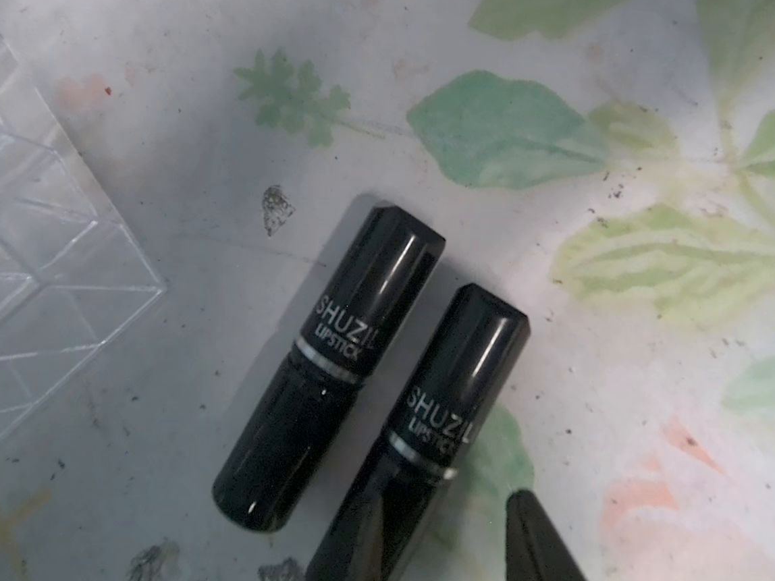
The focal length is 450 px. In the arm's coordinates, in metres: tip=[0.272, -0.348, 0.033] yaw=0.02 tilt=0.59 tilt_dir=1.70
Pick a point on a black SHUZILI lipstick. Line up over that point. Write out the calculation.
Black SHUZILI lipstick: at (362, 307)
Spot straight below the gripper: (446, 486)
Offset right in the picture ≈ -0.020 m
Offset up in the picture ≈ 0.036 m
Picture right, in the arm's axes = (cos(yaw), sin(yaw)) = (cos(0.02), sin(0.02)) = (1.000, 0.020)
Picture up, in the arm's axes = (-sin(yaw), cos(yaw)) = (-0.020, 1.000)
Move = offset right × picture right + offset up × picture up = -0.020 × (1.000, 0.020) + 0.036 × (-0.020, 1.000) = (-0.021, 0.036) m
Goal = tip + move = (0.272, -0.348) + (-0.021, 0.036) = (0.251, -0.312) m
Distance to move = √((-0.021)² + 0.036²) = 0.042 m
Lined up before the move (within 0.02 m)? 0.042 ≥ 0.02, so no
